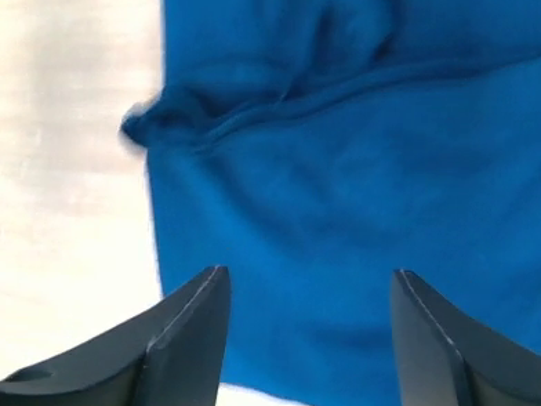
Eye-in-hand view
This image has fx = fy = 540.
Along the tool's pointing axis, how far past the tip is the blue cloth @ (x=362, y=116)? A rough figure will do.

roughly 13 centimeters

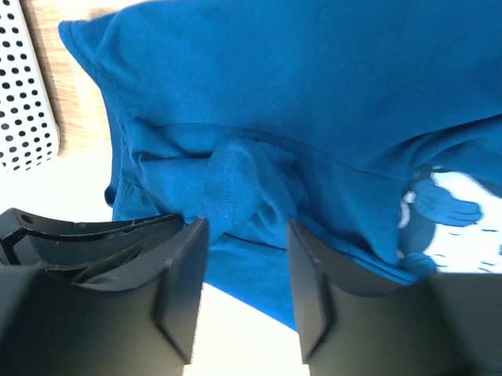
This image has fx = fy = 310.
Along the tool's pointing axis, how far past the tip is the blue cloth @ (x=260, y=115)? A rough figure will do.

roughly 7 centimeters

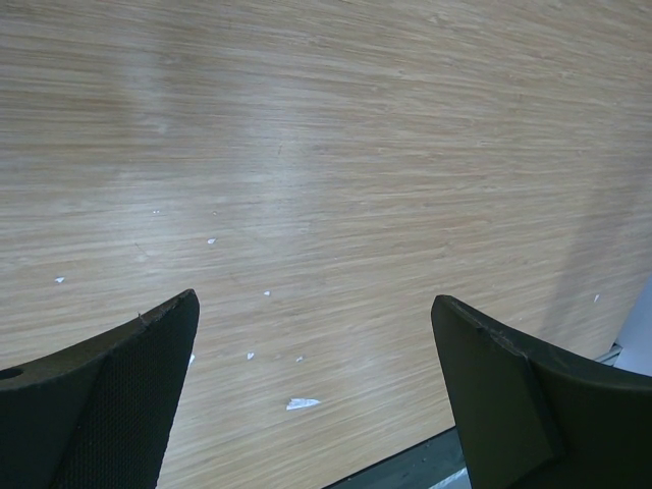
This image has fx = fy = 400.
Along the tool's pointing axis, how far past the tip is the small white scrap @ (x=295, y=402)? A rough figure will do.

roughly 4 centimeters

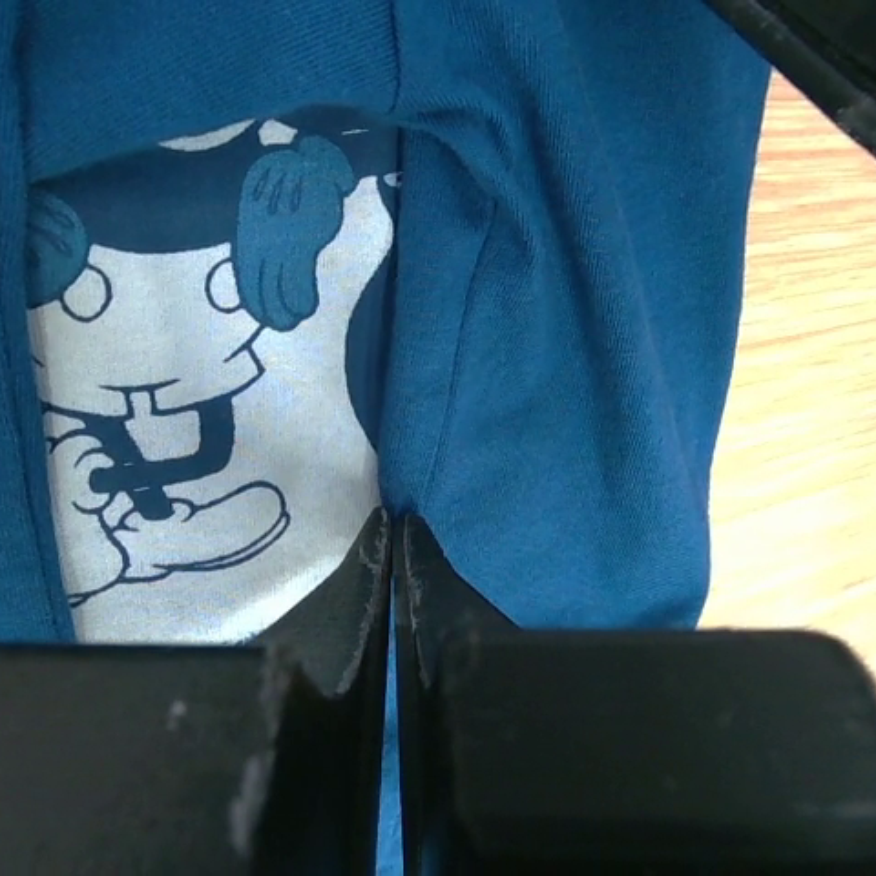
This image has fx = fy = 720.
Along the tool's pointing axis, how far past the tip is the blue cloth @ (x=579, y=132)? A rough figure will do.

roughly 4 centimeters

